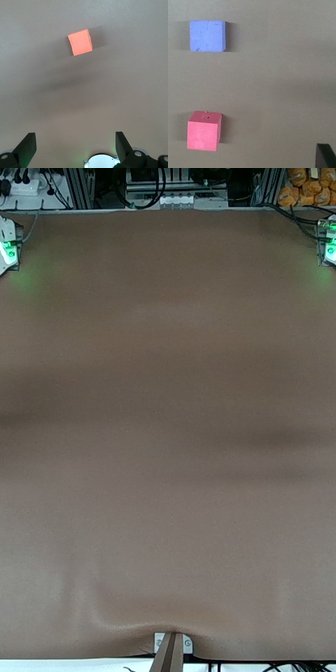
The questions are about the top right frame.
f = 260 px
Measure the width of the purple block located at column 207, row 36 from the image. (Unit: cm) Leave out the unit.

6.8

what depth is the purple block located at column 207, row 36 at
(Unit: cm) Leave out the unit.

50.0

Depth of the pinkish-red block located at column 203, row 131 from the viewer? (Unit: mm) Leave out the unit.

527

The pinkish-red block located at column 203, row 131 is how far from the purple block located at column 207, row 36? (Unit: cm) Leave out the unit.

19.1

